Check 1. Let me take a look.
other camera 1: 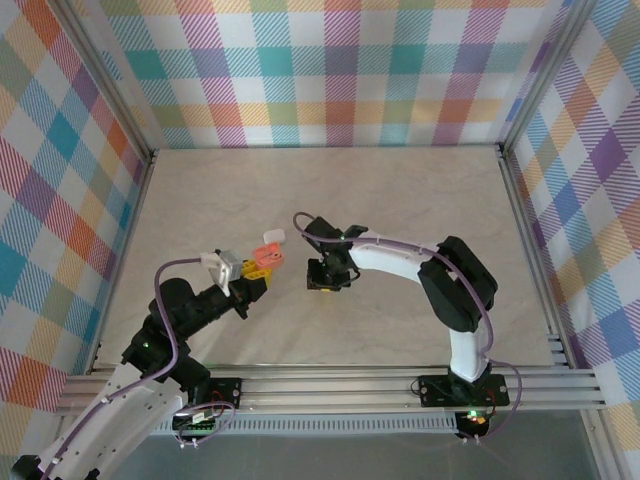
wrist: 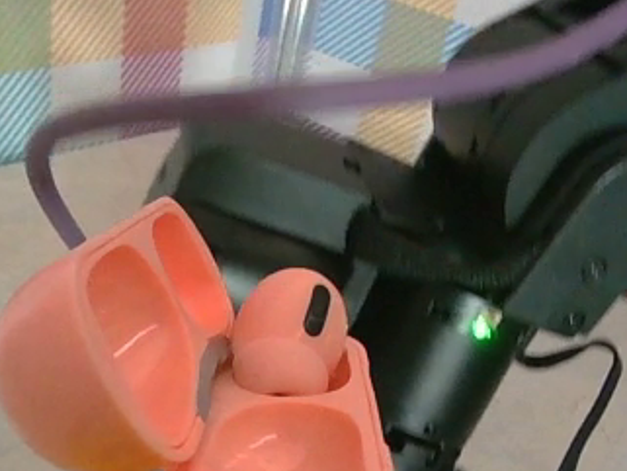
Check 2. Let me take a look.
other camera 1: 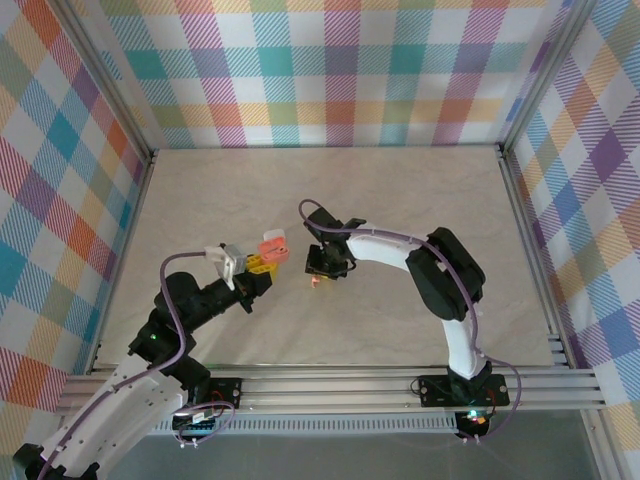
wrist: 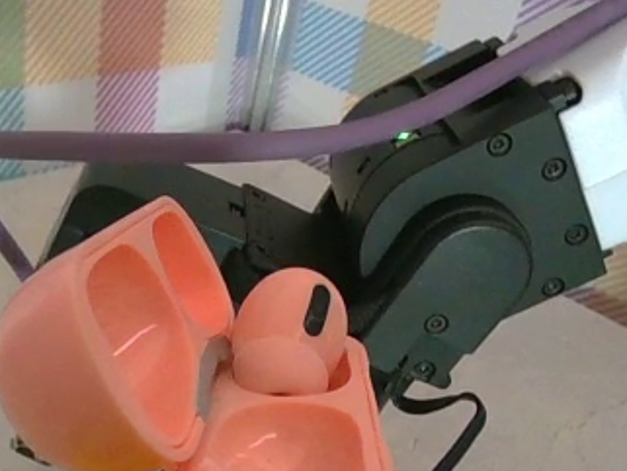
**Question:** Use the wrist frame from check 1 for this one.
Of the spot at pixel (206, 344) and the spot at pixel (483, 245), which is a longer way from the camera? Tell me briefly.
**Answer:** I think the spot at pixel (483, 245).

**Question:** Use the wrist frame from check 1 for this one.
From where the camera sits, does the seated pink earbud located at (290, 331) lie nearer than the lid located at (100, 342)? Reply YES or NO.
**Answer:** NO.

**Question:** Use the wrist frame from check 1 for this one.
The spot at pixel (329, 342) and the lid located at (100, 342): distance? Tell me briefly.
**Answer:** Best guess: 4.1 centimeters.

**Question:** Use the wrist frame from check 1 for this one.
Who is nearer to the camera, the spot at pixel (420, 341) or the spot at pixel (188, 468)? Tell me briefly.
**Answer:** The spot at pixel (188, 468), by the look of it.

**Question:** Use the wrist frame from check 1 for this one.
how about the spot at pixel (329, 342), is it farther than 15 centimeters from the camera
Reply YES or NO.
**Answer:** NO.

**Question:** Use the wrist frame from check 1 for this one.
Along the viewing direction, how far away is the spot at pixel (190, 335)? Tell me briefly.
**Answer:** 8.8 centimeters, roughly.

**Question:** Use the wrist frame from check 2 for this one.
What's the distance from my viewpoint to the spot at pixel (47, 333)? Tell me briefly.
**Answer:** Estimated at 6.2 centimeters.

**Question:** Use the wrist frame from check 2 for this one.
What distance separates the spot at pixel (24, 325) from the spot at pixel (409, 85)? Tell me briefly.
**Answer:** It comes to 20.0 centimeters.

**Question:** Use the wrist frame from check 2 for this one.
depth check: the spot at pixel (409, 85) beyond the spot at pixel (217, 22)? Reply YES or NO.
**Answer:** NO.

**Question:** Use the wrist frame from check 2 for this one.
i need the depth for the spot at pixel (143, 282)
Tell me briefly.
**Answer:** Around 8.4 centimeters.

